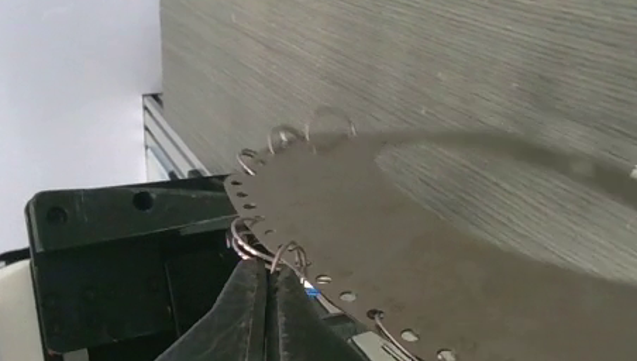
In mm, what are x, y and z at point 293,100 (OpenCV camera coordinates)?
(-18, -56, 431)

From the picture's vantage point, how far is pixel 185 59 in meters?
0.632

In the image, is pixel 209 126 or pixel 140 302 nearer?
pixel 140 302

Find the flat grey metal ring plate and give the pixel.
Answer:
(479, 278)

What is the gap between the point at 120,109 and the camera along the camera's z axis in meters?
0.809

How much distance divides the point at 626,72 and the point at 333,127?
0.659ft

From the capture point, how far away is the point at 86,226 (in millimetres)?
223

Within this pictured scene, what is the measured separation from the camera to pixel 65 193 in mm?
224

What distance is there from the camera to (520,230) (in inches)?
10.44

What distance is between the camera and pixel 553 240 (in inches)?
9.87

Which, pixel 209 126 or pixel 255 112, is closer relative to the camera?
pixel 255 112

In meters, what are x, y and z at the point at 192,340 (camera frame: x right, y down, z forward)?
(-0.019, 0.024, 0.091)

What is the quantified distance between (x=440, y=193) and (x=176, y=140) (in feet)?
1.526

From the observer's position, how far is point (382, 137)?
0.345 metres

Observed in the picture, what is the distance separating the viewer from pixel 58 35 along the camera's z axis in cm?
72.8

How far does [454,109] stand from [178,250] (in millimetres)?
142

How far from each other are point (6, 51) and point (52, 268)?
585 millimetres

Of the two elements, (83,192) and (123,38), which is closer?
(83,192)
